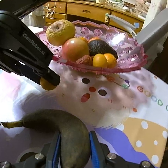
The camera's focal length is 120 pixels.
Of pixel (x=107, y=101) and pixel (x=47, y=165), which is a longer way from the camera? pixel (x=107, y=101)
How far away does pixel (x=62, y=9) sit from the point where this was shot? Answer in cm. 111.0 centimetres
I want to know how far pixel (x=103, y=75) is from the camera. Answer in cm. 27.9 centimetres
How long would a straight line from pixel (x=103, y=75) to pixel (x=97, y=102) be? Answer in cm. 8.6 centimetres
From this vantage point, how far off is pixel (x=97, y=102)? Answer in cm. 21.9 centimetres
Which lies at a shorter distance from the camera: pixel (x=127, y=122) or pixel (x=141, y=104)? pixel (x=127, y=122)
